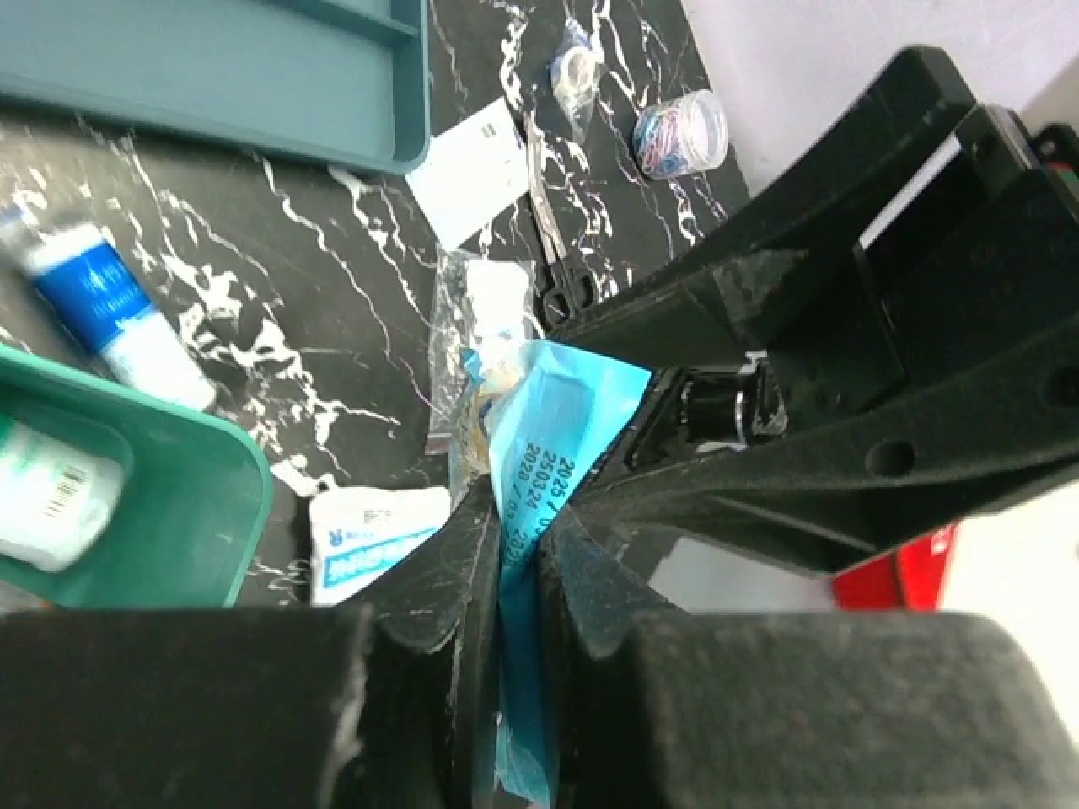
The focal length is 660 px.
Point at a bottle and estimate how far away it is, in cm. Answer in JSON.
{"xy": [64, 257], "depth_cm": 24.4}
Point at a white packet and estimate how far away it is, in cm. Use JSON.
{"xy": [365, 530], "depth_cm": 35.2}
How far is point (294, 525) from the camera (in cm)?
34.2
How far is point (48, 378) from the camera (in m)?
0.181
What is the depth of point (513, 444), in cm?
11.1
